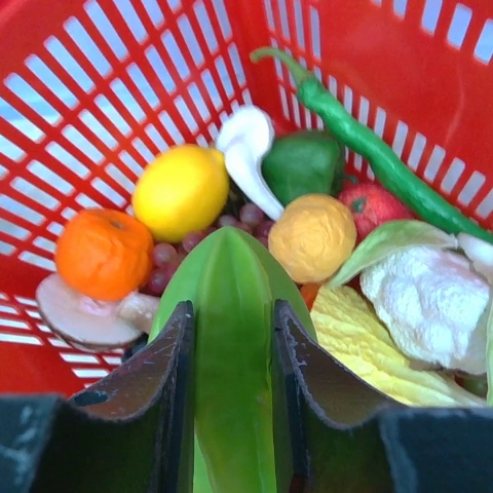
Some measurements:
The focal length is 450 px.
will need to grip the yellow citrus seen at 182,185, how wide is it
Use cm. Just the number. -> 7.6
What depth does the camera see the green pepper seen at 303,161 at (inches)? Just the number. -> 13.2
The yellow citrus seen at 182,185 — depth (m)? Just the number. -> 0.331
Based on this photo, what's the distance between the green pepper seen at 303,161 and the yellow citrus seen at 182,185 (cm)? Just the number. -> 9.3
